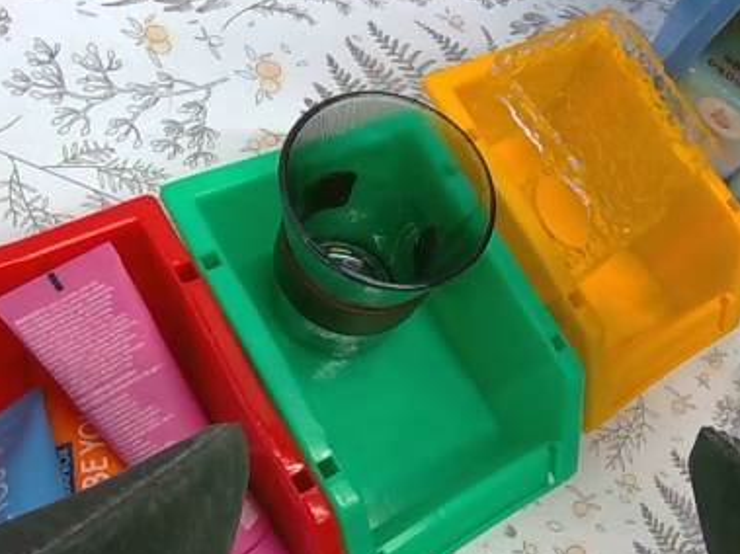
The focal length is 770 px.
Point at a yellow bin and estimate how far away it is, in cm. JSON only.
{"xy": [629, 235], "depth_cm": 33.7}
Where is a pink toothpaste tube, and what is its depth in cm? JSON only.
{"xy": [82, 318], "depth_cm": 27.7}
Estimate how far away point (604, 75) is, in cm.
39.4
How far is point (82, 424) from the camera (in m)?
0.294
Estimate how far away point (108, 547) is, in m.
0.094
